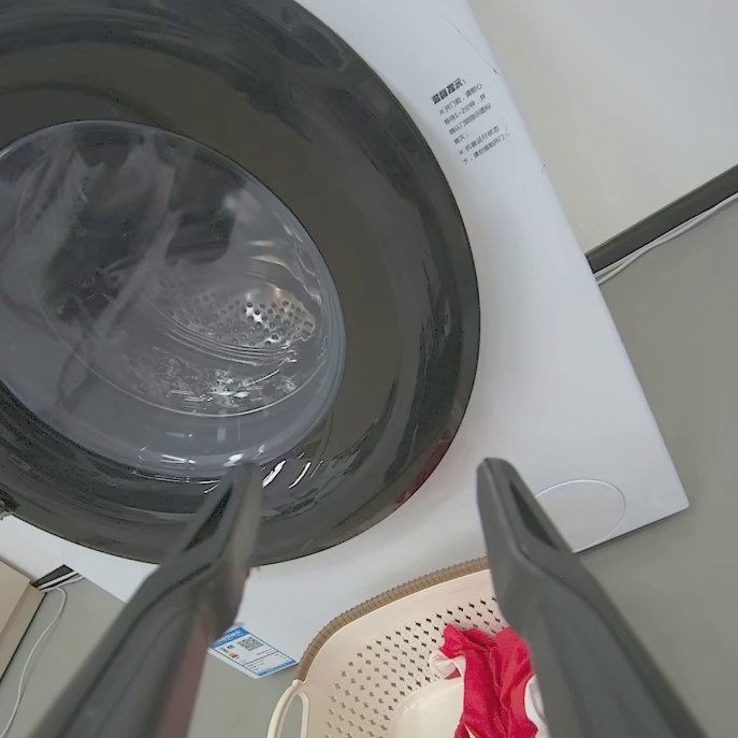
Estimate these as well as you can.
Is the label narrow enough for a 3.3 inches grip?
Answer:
Yes
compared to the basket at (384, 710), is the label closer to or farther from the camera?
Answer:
closer
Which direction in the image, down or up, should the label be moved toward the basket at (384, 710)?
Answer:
down
